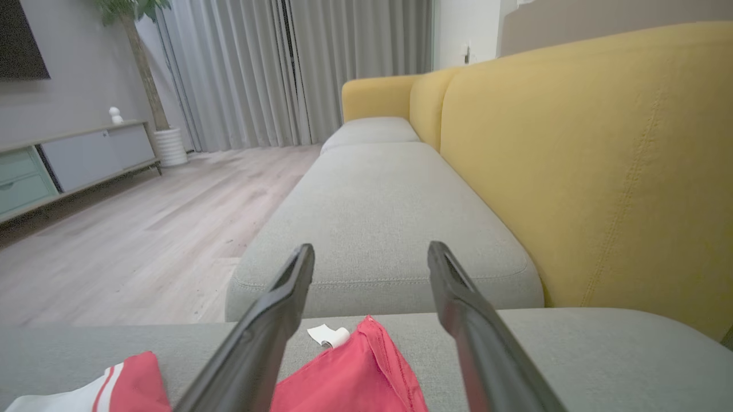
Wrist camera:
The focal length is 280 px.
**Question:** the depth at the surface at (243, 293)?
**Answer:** 47.8 cm.

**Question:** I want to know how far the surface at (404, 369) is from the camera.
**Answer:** 26.1 cm.

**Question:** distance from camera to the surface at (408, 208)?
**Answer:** 63.4 cm.

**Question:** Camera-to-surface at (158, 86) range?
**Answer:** 301.1 cm.

